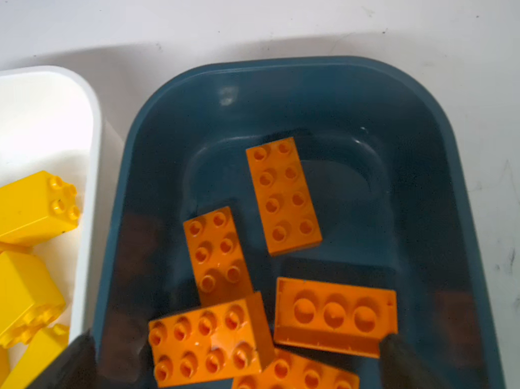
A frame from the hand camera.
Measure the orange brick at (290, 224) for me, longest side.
About 0.064 m, I think.
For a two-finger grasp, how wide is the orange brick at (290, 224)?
It measures about 0.032 m.
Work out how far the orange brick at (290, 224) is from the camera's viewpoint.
It's about 0.200 m away.
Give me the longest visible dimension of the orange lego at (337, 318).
close to 0.064 m
